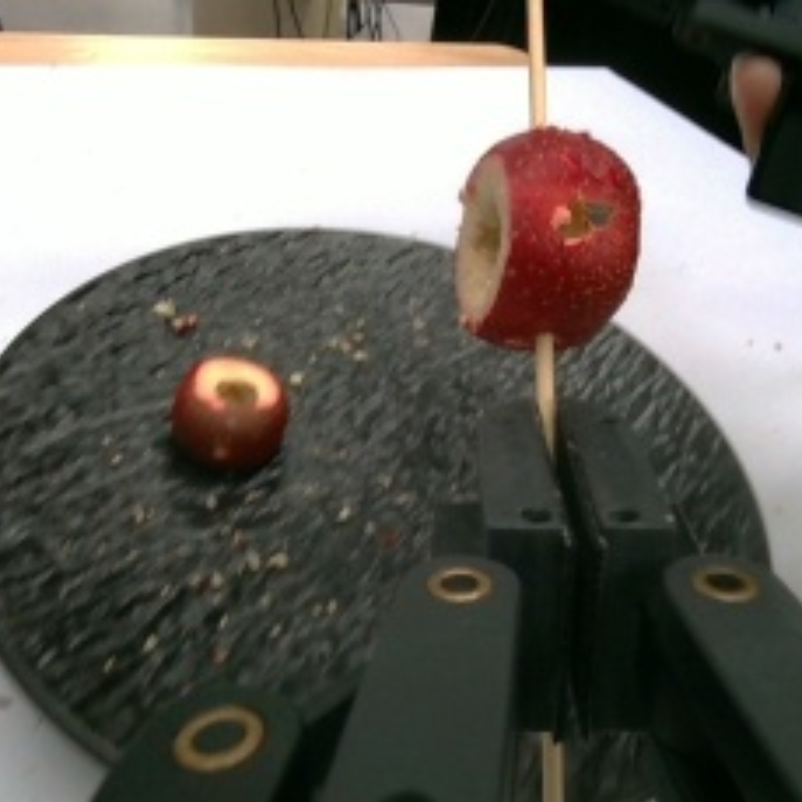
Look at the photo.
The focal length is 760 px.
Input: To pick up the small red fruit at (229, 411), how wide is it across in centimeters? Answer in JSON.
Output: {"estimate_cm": 2.8}
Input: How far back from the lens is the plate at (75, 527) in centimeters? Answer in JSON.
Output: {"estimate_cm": 16.8}
